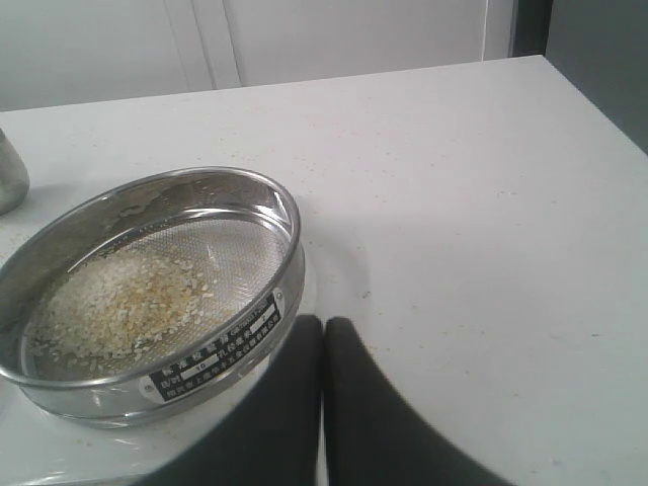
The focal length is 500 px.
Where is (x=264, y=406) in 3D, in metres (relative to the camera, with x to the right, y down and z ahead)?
(-0.009, 0.028, 0.077)

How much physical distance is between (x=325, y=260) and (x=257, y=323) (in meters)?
0.119

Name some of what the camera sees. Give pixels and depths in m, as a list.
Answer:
- sieve (152, 294): 0.344 m

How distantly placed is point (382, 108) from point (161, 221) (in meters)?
0.302

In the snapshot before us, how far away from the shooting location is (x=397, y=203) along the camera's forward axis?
440 mm

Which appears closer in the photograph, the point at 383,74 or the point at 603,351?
the point at 603,351

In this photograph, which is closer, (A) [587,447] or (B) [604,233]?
(A) [587,447]

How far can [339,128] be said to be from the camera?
0.571 meters

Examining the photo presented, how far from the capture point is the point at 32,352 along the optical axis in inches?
12.95

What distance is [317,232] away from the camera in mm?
419

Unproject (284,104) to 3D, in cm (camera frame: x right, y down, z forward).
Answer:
(-5.0, -15.2, 64.3)

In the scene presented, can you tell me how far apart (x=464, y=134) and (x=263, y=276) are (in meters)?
0.282

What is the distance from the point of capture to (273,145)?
1.823 ft

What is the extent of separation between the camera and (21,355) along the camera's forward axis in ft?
1.076

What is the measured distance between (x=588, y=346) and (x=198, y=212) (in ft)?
1.010

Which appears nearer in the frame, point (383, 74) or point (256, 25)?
point (383, 74)

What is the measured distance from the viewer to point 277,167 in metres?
0.515

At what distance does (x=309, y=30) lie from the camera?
3.153 ft
